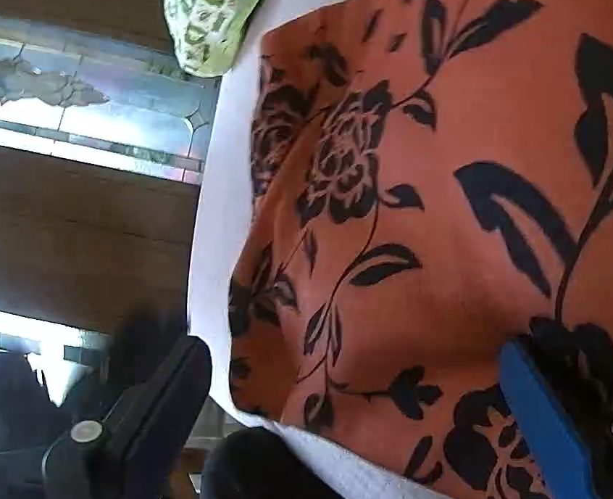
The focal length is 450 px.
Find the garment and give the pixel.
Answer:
(489, 154)

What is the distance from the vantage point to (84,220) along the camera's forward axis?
93.2cm

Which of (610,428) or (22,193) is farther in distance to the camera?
(22,193)

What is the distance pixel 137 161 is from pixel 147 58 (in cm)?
25.7

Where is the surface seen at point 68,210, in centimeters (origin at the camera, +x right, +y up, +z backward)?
(-54.6, 7.8, -91.4)

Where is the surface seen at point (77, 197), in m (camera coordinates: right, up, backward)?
(-0.529, 0.108, -0.923)

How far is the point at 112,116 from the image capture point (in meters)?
0.969

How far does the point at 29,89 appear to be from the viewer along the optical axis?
34.54 inches

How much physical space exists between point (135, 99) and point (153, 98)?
0.046m

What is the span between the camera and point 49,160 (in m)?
0.891

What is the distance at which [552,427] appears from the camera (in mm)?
82

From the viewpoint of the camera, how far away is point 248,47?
24.86 inches

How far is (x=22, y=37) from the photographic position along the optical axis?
84.2 centimetres

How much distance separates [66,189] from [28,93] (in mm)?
267

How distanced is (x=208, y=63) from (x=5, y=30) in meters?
0.649

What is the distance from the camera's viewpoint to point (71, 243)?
920 mm
